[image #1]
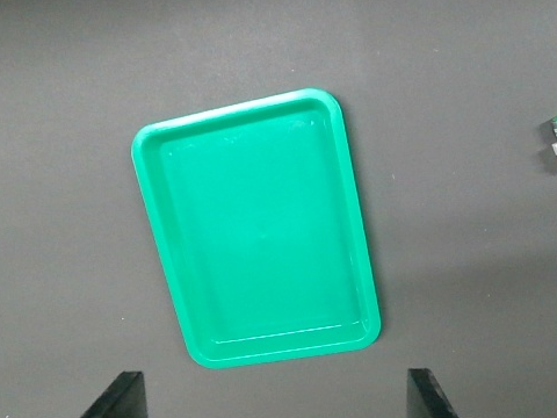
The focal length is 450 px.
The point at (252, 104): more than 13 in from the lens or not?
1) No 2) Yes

2

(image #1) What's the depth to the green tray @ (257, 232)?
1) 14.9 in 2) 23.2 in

2

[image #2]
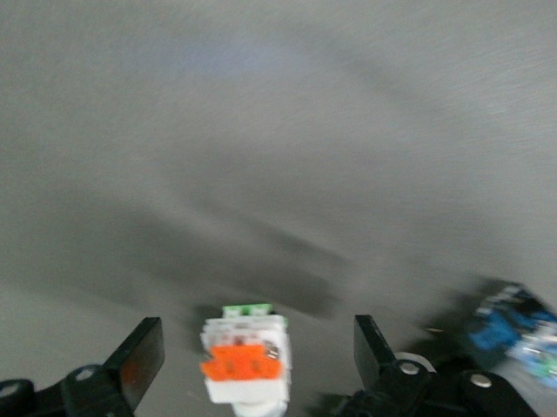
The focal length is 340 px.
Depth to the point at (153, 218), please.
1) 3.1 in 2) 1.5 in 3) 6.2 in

3

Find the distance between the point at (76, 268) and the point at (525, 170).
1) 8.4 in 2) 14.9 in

1

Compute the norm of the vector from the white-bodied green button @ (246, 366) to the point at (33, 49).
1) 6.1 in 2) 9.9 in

1

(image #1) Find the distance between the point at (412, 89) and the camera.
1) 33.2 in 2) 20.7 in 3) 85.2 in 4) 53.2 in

2

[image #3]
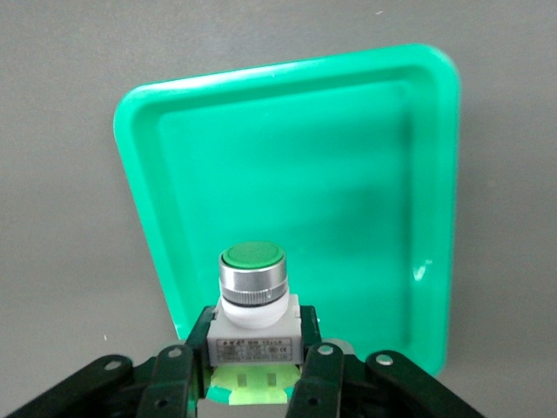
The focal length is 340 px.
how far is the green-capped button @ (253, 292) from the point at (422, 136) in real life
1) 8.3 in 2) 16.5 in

1

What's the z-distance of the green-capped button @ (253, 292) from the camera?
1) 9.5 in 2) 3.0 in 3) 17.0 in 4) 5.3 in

4

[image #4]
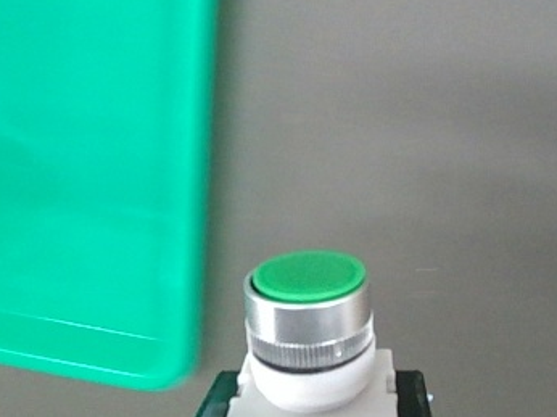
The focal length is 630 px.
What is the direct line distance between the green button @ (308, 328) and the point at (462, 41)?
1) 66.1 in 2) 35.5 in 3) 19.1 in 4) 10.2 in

4

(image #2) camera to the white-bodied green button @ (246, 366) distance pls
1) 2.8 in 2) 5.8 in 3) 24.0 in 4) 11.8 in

2

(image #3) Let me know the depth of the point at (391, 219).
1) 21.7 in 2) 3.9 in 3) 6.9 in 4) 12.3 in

4

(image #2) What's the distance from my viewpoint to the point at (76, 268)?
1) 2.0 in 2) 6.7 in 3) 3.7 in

2

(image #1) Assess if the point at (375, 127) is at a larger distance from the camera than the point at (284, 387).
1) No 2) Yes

1

